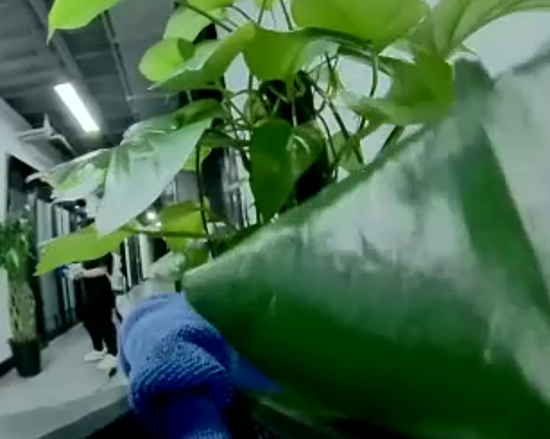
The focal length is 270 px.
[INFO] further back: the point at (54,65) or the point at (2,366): the point at (54,65)
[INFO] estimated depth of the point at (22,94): 2.40 metres
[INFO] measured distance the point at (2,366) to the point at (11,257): 1.32 metres
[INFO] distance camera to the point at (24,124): 2.74 metres
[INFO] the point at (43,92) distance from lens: 2.55 metres
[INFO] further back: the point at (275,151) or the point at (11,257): the point at (11,257)
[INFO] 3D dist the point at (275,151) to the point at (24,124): 4.44 metres
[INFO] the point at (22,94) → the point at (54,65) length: 0.78 metres
